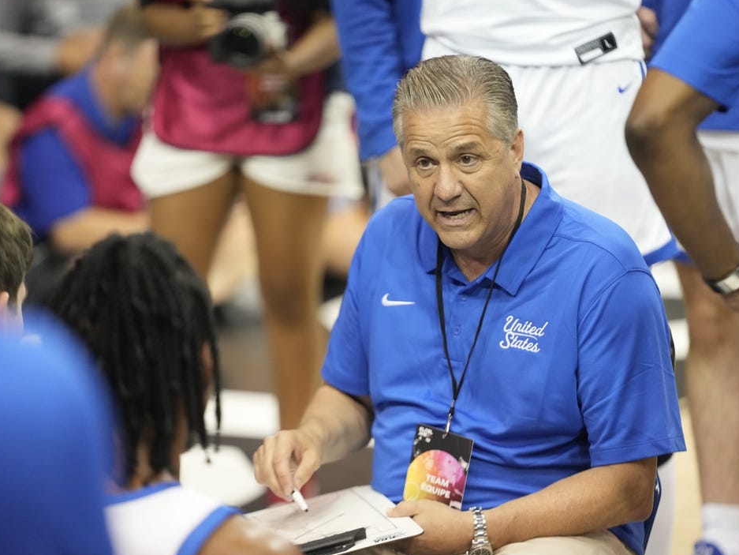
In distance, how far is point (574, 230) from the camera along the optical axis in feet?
15.4

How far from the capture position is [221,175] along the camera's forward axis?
23.8 feet

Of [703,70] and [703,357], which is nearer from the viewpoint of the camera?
[703,70]

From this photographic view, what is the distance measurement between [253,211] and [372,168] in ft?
2.40

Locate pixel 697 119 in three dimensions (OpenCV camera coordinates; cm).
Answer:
(58, -28, 466)

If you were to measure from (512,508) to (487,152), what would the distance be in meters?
0.63

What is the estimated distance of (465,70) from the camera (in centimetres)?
462

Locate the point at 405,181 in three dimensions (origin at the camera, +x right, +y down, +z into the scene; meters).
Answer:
(0.08, -0.21, 5.84)

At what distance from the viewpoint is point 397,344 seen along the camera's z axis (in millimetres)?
4871

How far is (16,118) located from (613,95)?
6921 millimetres

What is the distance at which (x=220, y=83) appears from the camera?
7328mm

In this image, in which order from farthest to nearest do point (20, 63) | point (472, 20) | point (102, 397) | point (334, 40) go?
point (20, 63) > point (334, 40) > point (472, 20) > point (102, 397)

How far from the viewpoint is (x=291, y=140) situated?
7.20 meters

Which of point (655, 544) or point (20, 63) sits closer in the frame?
point (655, 544)

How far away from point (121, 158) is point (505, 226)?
6.60 meters

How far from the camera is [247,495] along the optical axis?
24.9 feet

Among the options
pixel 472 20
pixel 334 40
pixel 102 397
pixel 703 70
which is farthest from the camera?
pixel 334 40

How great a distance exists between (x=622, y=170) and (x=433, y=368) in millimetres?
948

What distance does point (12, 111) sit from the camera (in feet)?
40.1

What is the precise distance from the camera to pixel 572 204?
4.84 m

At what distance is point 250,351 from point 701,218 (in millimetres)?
6045

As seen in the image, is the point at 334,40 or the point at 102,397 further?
the point at 334,40

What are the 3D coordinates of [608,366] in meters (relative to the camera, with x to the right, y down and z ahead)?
(0.40, 0.15, 4.44)
